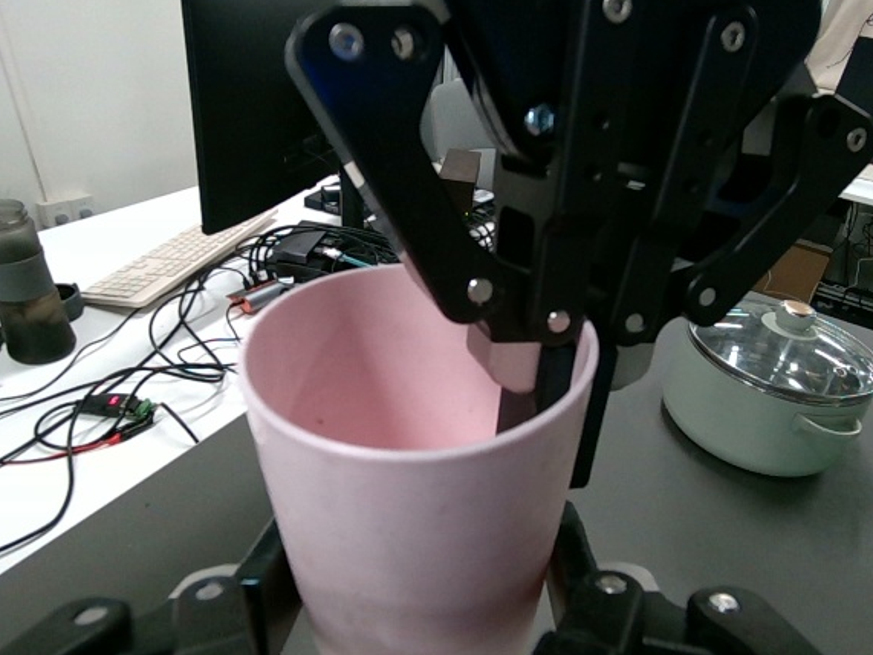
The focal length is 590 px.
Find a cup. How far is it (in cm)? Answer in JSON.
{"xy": [419, 516], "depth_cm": 8.7}
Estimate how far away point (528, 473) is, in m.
0.092
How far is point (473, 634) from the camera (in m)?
0.111
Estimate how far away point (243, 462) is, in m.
0.689
